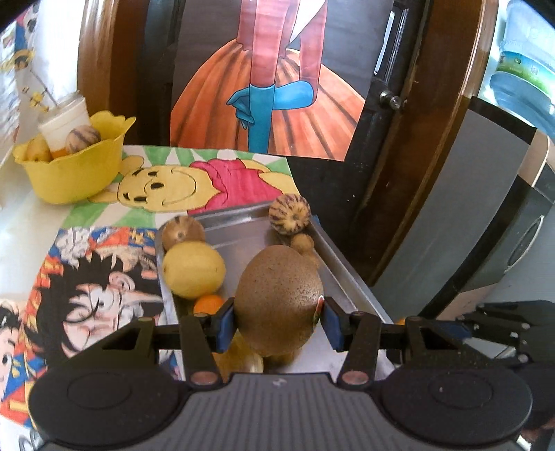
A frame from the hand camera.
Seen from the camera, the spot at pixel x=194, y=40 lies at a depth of 49.0 cm.
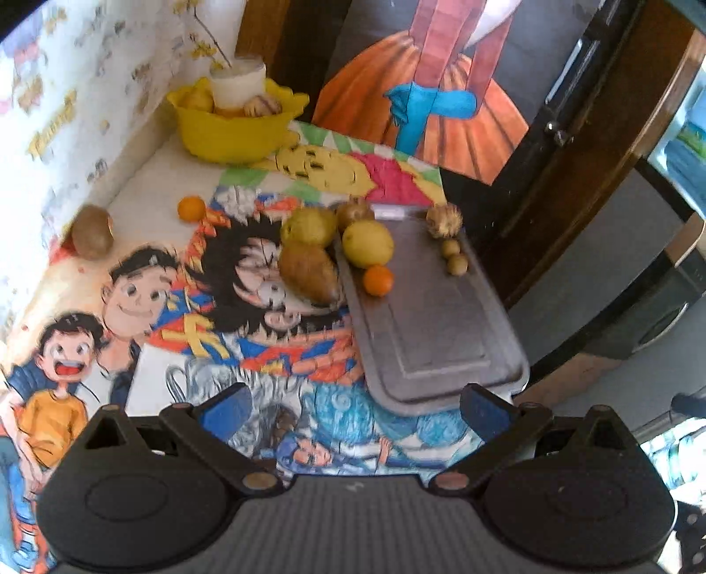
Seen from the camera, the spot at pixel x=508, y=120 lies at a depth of 76.2 cm.
